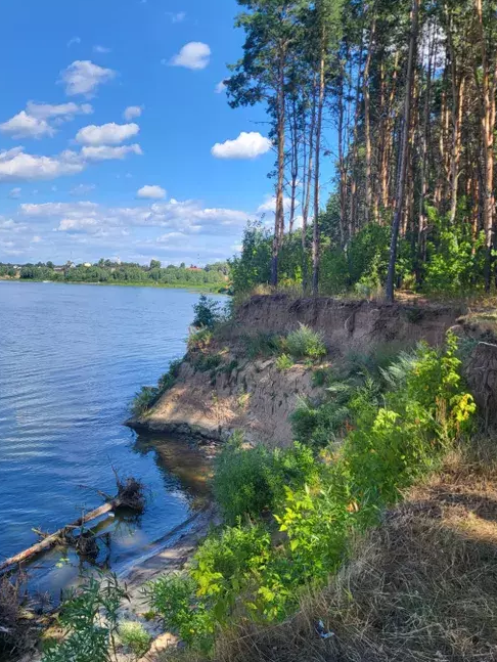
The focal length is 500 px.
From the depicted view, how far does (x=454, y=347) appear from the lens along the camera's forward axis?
6.39 m

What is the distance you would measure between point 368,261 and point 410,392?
14103 mm

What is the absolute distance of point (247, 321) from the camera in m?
23.5

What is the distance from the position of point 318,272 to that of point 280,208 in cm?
511

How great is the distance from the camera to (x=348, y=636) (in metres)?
3.75

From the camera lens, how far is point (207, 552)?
8338 millimetres

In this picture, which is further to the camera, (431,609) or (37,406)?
(37,406)

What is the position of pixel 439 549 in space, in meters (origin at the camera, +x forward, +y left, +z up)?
(4.39, -1.64, -1.88)

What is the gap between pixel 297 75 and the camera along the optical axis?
25.8 meters

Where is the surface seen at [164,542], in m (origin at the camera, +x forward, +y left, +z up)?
(12.69, 2.12, -5.30)

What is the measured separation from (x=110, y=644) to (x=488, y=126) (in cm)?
1928

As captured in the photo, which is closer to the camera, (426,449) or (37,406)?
(426,449)

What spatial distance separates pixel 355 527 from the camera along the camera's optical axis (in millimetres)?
5014

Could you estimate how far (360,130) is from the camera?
1302 inches

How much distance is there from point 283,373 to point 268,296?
5570mm

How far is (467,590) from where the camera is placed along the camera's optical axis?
395 cm

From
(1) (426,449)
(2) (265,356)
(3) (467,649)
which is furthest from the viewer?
(2) (265,356)

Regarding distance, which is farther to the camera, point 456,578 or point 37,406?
point 37,406

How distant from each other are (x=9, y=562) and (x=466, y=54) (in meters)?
25.1

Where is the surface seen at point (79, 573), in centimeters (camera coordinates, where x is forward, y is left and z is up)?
(1109, 371, -531)

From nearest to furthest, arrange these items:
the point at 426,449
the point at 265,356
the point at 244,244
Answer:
the point at 426,449
the point at 265,356
the point at 244,244

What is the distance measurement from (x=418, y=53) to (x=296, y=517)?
26.3 m

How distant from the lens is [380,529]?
478cm
